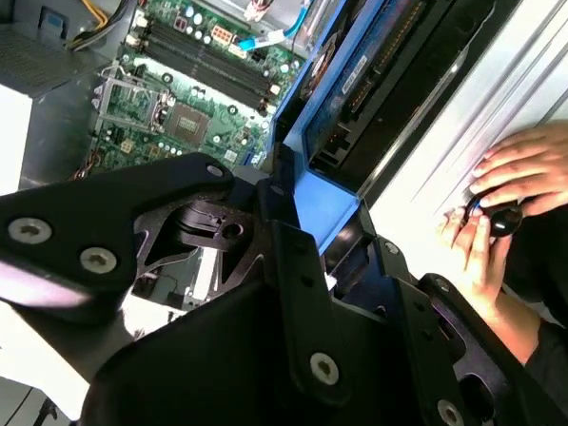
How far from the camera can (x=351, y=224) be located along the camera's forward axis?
14.0 cm

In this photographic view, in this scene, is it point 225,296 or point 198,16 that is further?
point 198,16

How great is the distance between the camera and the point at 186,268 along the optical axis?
41.5 centimetres

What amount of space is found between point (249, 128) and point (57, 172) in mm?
201

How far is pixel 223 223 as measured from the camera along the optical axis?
113mm

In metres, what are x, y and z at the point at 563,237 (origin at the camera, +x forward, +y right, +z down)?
(0.546, 0.414, 0.036)

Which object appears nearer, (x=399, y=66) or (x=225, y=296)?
(x=225, y=296)

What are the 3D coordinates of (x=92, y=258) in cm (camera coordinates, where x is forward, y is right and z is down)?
(6.7, -3.4, 0.8)

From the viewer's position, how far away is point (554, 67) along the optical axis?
413mm

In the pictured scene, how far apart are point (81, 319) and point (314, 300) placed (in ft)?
0.144

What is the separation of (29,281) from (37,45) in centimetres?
37.3

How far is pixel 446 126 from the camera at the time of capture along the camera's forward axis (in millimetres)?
446

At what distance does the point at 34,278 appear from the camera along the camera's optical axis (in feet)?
0.199

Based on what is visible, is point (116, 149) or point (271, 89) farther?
point (116, 149)

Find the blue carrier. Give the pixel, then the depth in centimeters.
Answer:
(320,200), 13.8 centimeters

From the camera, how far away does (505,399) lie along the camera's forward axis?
0.090 m

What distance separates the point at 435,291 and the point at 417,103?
2.48 inches

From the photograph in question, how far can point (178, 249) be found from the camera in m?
0.106
